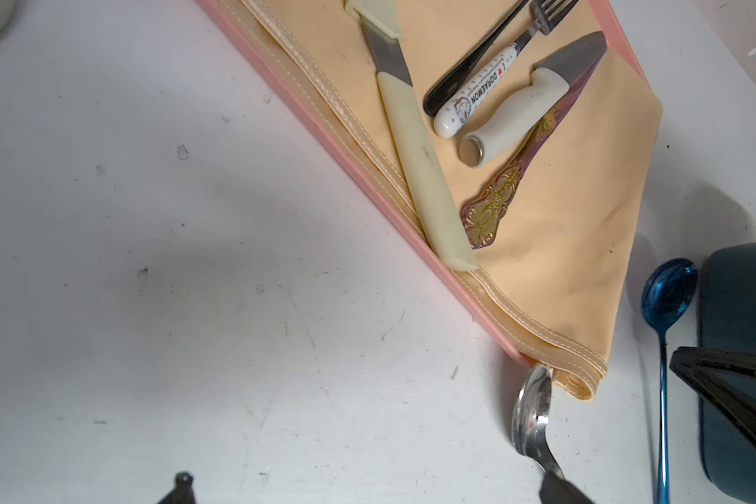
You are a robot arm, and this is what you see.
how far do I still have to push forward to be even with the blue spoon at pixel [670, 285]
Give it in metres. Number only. 0.210
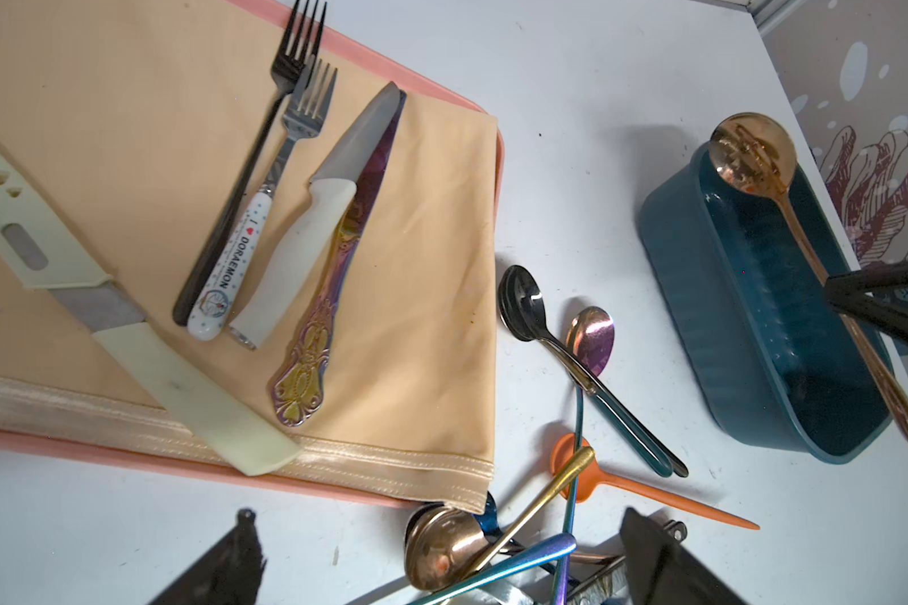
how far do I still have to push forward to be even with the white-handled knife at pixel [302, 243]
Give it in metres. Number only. 0.146
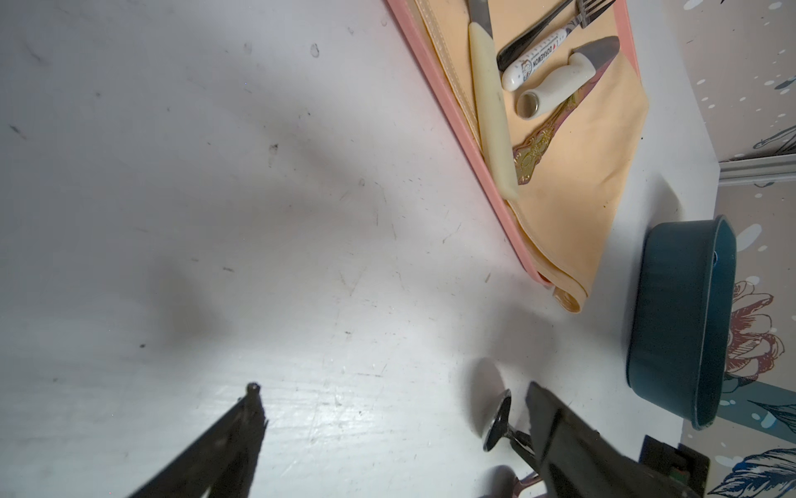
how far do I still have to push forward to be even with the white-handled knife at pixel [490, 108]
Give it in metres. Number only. 0.129
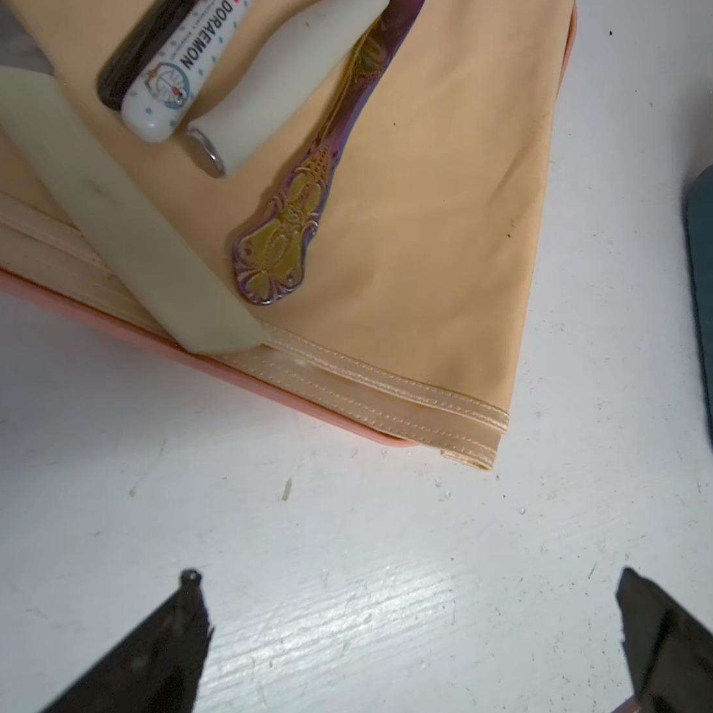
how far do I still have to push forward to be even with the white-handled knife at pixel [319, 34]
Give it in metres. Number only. 0.135
